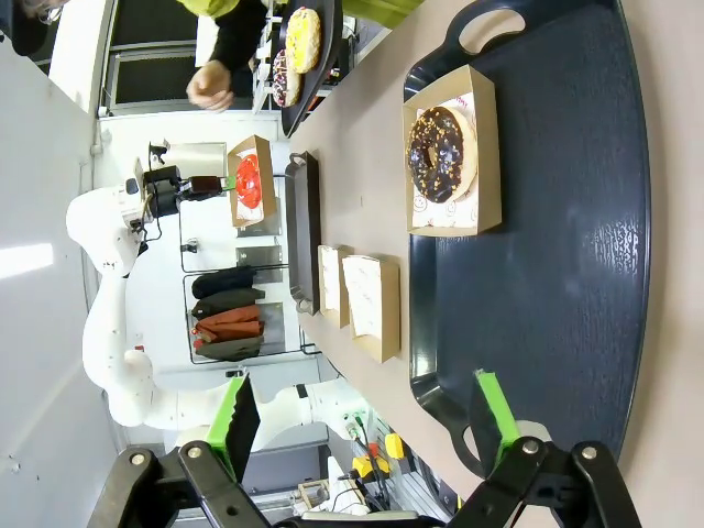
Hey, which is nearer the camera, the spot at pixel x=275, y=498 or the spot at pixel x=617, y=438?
spot at pixel x=617, y=438

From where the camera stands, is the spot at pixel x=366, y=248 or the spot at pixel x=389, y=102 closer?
spot at pixel x=389, y=102

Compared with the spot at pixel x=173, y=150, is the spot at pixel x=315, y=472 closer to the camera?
No.

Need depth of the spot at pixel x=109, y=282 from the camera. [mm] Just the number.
669

